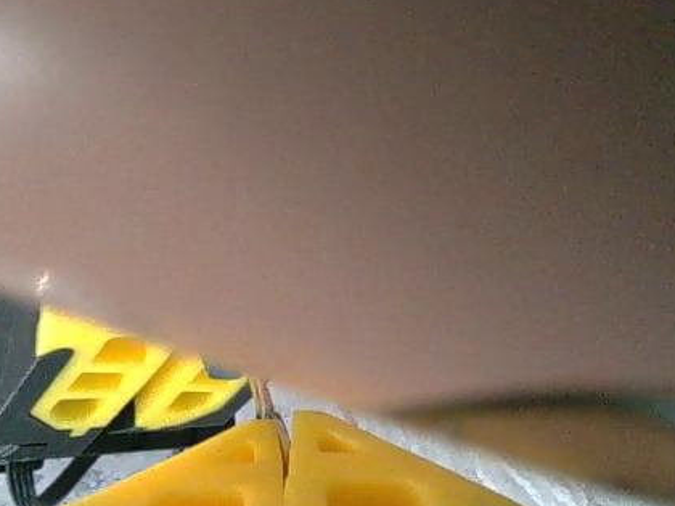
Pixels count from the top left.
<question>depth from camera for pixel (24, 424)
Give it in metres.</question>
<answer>about 0.127 metres</answer>
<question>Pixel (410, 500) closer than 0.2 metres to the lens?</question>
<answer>yes</answer>
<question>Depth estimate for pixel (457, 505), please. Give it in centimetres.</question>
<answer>about 6.9 centimetres</answer>
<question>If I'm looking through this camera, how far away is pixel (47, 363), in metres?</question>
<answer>about 0.112 metres</answer>
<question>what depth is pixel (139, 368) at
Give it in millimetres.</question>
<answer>about 121 millimetres</answer>
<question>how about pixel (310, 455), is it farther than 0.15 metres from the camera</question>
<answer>no</answer>
